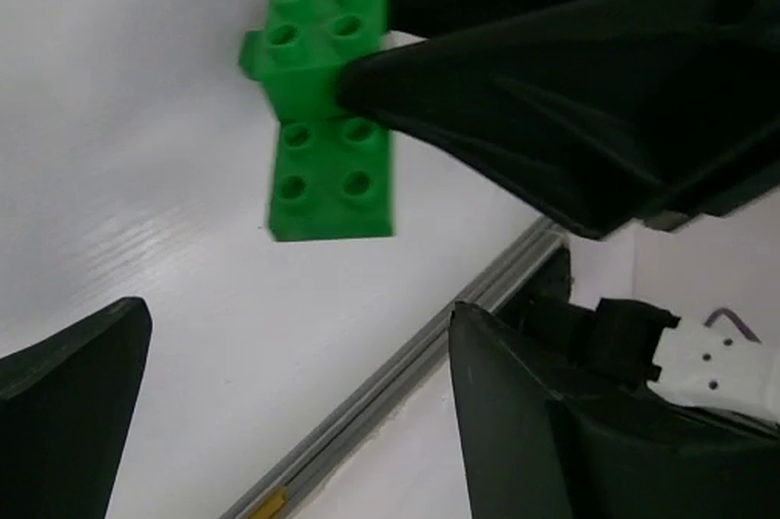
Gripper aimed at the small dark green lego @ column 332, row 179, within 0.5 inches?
No.
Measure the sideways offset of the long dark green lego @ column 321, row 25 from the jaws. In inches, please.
Right 0.3 inches.
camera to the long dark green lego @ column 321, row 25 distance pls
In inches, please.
5.9 inches.
